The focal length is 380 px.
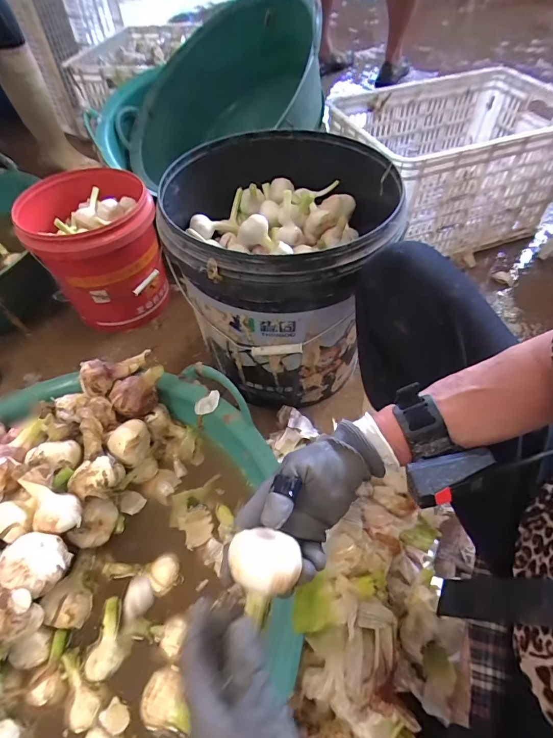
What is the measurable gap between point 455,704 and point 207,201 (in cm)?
85.4

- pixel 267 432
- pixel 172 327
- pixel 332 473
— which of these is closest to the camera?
pixel 332 473

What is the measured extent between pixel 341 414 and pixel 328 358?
0.152m

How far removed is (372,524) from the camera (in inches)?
17.77

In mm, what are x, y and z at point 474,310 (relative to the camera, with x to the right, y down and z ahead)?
(205, -60, 398)

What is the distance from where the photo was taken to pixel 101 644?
43.8 cm

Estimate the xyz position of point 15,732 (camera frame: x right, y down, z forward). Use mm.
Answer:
(-272, 378, 400)

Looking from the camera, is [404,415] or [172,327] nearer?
[404,415]

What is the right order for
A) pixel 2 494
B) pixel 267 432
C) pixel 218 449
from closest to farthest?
pixel 2 494 → pixel 218 449 → pixel 267 432

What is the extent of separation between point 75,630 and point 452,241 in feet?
3.714

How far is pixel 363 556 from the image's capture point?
0.451 metres

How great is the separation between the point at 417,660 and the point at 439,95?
1.597 meters

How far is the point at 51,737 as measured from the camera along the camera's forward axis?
40.3 cm

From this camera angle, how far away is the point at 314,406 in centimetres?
75.5

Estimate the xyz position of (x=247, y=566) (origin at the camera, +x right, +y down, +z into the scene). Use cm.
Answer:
(-2.1, 14.1, 27.6)

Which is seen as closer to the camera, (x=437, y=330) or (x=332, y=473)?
(x=332, y=473)

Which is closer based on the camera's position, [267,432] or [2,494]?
[2,494]

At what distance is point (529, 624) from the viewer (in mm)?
274

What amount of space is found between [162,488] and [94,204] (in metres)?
0.641

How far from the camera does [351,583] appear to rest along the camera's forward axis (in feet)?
1.385

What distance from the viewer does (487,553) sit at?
1.385 feet

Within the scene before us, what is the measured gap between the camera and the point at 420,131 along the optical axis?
50.17 inches

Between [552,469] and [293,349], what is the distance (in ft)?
1.092
